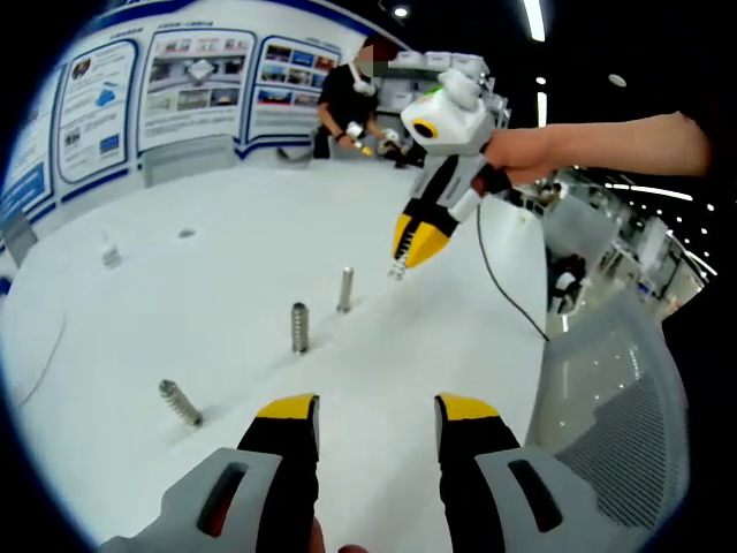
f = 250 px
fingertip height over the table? I'd estimate 8.7 cm.
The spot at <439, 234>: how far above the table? It's 12.1 cm up.
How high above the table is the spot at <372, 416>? Its height is 0.0 cm.
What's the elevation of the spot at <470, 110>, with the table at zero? Its height is 24.2 cm.
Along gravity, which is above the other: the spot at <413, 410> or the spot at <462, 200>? The spot at <462, 200> is higher.
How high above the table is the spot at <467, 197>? Its height is 16.2 cm.
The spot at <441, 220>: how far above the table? Its height is 13.4 cm.
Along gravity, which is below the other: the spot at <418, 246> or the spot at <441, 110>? The spot at <418, 246> is lower.
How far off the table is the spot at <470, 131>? Its height is 22.2 cm.
